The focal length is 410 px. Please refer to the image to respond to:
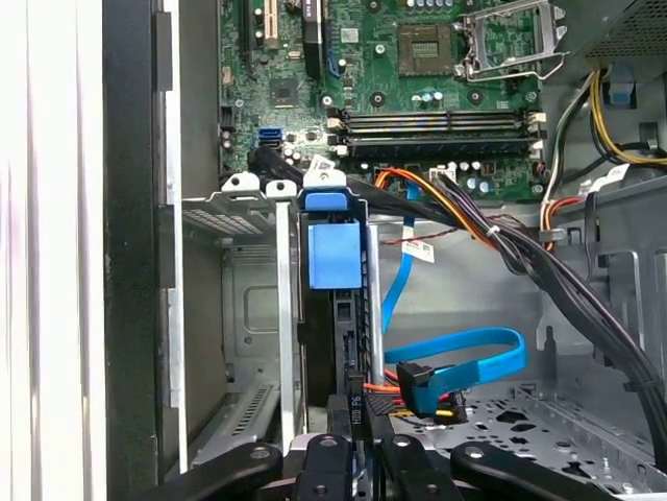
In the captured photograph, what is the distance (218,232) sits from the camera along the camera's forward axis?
11.07 inches

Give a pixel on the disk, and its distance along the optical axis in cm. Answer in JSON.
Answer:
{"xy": [336, 254], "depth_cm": 16.7}

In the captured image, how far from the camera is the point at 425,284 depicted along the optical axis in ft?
1.070

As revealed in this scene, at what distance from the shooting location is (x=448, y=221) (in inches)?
10.26

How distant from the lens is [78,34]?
1.095 ft

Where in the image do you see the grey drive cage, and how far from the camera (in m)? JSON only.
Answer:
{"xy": [242, 314], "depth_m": 0.318}

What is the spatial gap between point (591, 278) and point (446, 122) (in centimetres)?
14.5

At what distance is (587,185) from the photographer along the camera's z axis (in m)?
0.317

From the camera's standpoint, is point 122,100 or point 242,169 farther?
point 242,169

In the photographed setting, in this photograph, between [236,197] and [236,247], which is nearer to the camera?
[236,197]

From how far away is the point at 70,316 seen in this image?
32.1cm

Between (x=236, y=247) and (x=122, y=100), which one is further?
(x=236, y=247)

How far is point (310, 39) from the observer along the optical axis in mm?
248

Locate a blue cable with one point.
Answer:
(498, 364)

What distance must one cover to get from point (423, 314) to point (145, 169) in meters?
0.236

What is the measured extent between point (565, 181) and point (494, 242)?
0.385 ft

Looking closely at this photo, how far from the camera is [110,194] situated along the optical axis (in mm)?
150

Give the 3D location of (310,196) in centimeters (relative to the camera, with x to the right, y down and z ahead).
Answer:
(-0.9, -2.4, 16.6)

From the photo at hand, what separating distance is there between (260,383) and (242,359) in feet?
0.074

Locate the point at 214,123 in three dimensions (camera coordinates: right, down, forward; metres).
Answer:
(-0.082, -0.093, 0.288)
